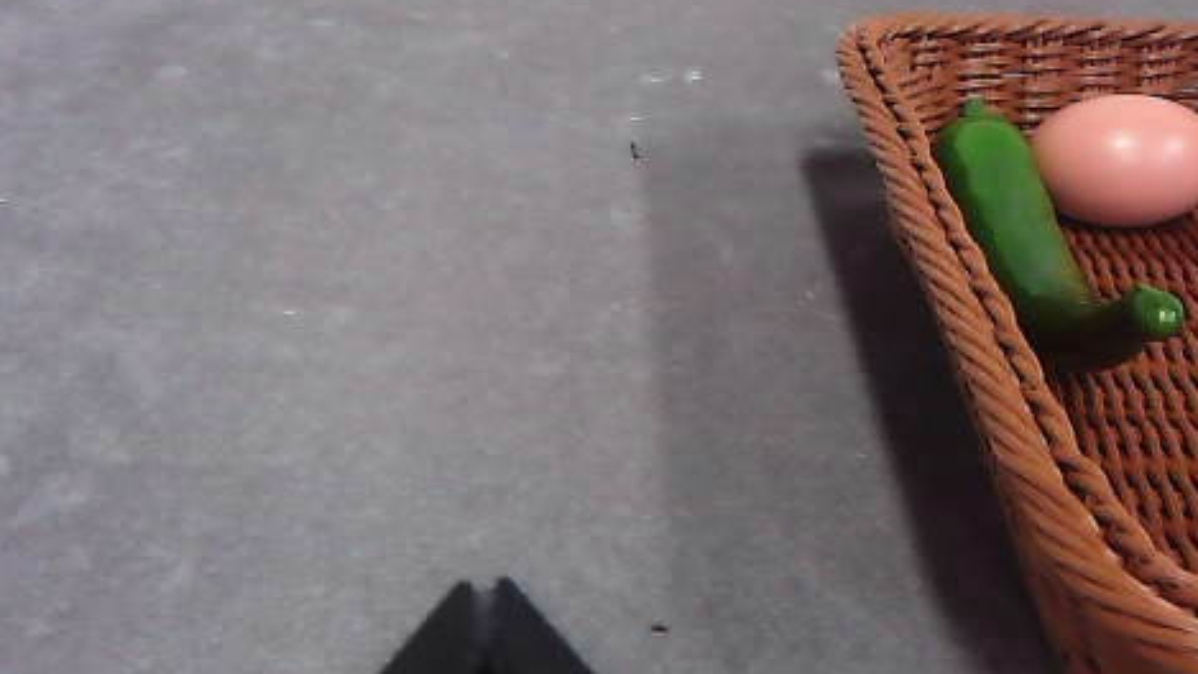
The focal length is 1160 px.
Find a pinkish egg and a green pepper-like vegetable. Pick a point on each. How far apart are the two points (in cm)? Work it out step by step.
Pinkish egg: at (1130, 154), depth ≈ 36.8 cm
Green pepper-like vegetable: at (1030, 231), depth ≈ 34.2 cm
Gap across the image ≈ 5.1 cm
Depth gap = 36.8 - 34.2 = 2.6 cm
Distance = sqrt(gap across the image^2 + depth gap^2) = sqrt(5.1^2 + 2.6^2) = 5.7 cm
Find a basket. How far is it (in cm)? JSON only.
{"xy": [992, 412], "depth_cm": 23.6}
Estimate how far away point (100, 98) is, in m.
0.51
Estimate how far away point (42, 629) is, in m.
0.27
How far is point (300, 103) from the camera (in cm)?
50.8
